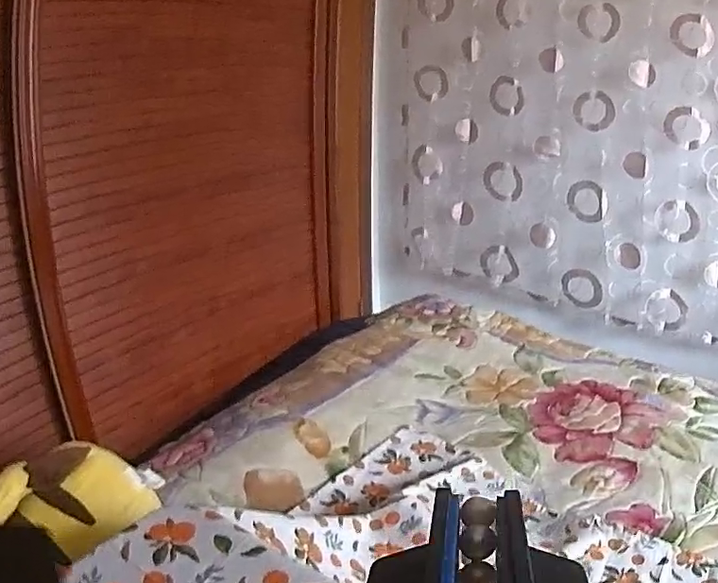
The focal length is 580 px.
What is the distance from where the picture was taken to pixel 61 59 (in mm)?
772

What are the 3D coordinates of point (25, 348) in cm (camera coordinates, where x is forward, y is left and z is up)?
(84.4, 55.7, -7.2)

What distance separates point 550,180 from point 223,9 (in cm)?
134.8

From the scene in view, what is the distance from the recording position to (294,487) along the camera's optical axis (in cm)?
85.7

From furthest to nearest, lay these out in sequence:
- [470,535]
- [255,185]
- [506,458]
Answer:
[255,185] → [506,458] → [470,535]

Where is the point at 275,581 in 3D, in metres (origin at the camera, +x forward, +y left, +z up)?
(0.402, 0.072, -0.216)

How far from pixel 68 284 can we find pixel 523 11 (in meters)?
1.714

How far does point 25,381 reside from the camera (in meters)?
0.848

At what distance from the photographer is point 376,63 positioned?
224.2 cm

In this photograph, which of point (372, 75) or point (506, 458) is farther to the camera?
point (372, 75)

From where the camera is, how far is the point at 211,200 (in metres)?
1.103

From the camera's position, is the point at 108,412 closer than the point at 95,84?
No

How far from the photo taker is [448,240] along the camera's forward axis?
227.6 centimetres

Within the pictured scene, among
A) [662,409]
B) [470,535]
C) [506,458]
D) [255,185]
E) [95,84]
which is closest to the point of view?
[470,535]

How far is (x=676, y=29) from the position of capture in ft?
5.078

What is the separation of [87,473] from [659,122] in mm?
1839

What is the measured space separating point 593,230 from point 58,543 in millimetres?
1858

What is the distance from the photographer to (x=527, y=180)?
2016mm

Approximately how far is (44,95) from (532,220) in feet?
5.577

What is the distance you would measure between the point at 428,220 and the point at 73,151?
64.75 inches

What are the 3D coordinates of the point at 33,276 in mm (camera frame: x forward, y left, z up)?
(812, 515, 39)

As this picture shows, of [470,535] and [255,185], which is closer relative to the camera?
[470,535]

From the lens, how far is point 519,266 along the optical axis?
2.127 metres
